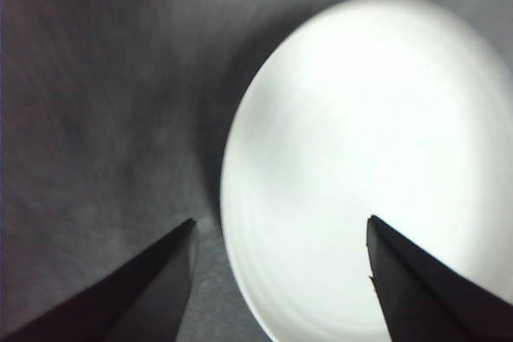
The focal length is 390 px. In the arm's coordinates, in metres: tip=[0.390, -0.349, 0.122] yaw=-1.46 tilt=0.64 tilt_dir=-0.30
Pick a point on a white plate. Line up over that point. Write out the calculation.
White plate: pixel (384, 111)
Going straight down, the gripper lands at: (242, 226)
Error right in the picture ≈ 0.090 m
Error up in the picture ≈ 0.069 m
Picture right, in the arm's axes = (cos(yaw), sin(yaw)) = (cos(-1.46), sin(-1.46)) = (0.111, -0.994)
Picture up, in the arm's axes = (-sin(yaw), cos(yaw)) = (0.994, 0.111)
Move = error right × picture right + error up × picture up = 0.090 × (0.111, -0.994) + 0.069 × (0.994, 0.111) = (0.079, -0.082) m
Target = tip + move = (0.390, -0.349) + (0.079, -0.082) = (0.469, -0.431) m
Length of the move = √(0.079² + (-0.082)²) = 0.114 m
Already lined up (within 0.02 m)? 0.114 ≥ 0.02, so no
